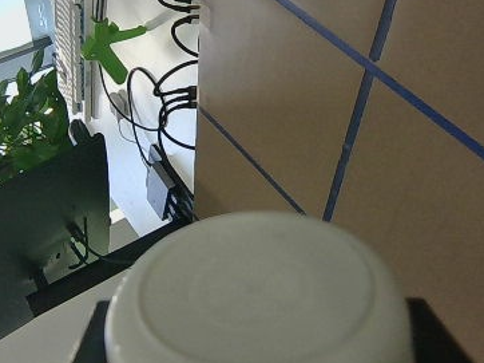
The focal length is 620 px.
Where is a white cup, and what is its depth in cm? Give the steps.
Position in the image: (256, 318)
Opposite edges: (107, 318), (408, 318)
Size in pixels = 408 - 107 = 301 px
Actual size ≈ 5.5 cm
Distance from the camera = focal length · actual size / size in pixels = 620 · 5.5 / 301 = 11.3 cm
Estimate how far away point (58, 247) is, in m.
1.10
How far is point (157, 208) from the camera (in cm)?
126.6
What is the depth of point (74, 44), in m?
1.27
